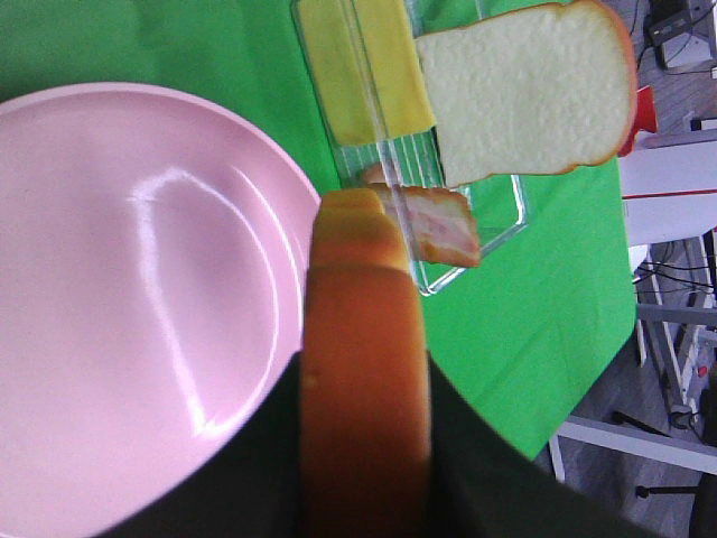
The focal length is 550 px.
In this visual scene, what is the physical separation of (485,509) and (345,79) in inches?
10.70

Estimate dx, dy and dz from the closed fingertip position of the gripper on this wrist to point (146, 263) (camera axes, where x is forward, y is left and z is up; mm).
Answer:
(125, 93, 23)

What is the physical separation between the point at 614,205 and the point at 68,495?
0.614 meters

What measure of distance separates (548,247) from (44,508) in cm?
45.2

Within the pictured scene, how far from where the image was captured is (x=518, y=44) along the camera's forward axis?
34.4 centimetres

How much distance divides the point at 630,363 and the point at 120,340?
288.1 centimetres

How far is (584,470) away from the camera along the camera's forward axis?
224.6 centimetres

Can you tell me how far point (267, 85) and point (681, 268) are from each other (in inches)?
133.24

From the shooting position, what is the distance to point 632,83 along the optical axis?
311 mm

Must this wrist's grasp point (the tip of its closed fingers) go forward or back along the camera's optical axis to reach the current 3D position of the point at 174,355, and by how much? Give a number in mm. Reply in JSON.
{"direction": "forward", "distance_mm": 134}

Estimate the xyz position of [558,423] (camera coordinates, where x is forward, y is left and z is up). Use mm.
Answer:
(545, -198, -174)

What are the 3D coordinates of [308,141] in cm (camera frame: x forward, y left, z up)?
(32.3, 2.8, 6.0)

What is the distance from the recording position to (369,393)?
0.252ft

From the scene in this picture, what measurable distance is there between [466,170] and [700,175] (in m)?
1.458

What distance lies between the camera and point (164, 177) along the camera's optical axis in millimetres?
249

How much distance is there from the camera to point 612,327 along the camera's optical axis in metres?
0.642

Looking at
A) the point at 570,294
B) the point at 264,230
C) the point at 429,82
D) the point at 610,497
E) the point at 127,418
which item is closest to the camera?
the point at 127,418

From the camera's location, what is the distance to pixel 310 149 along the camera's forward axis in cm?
32.5

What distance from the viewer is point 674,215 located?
5.367ft

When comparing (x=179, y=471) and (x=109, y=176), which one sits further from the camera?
(x=179, y=471)

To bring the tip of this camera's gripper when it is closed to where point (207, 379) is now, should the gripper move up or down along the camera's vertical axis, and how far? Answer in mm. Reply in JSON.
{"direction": "down", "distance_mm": 33}

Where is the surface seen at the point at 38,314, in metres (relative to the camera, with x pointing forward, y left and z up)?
(0.216, 0.123, -0.027)

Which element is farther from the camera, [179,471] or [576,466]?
[576,466]

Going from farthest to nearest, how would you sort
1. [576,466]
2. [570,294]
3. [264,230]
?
[576,466] > [570,294] > [264,230]

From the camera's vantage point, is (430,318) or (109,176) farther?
(430,318)

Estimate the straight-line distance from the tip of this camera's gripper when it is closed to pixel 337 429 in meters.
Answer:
0.045

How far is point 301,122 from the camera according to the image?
32.0 cm
